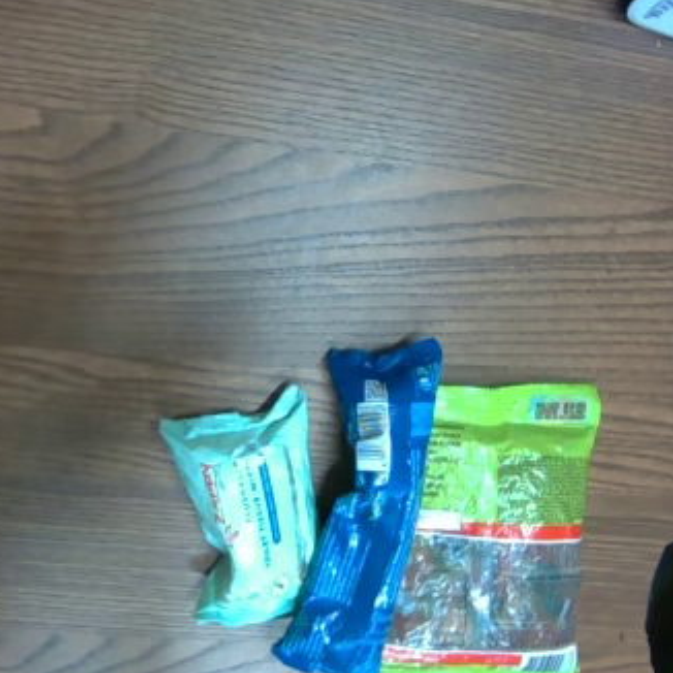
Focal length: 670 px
From the wrist camera, does the blue packet seen at (387, 380) show up left or right of the gripper? -> To line up with the blue packet seen at (387, 380), the gripper must shift right.
From the wrist camera, does the snack bag seen at (238, 453) show up left or right of the gripper? -> To line up with the snack bag seen at (238, 453), the gripper must shift left.
From the wrist camera, does the barcode label seen at (541, 661) show up left or right of the gripper? -> To line up with the barcode label seen at (541, 661), the gripper must shift right.
In the gripper's frame of reference, is the barcode label seen at (541, 661) up or down from the jaws' axis, and how much? -> On the wrist cam picture, the barcode label seen at (541, 661) is away from where the fingers aim, vertically, by 0.266 m down.
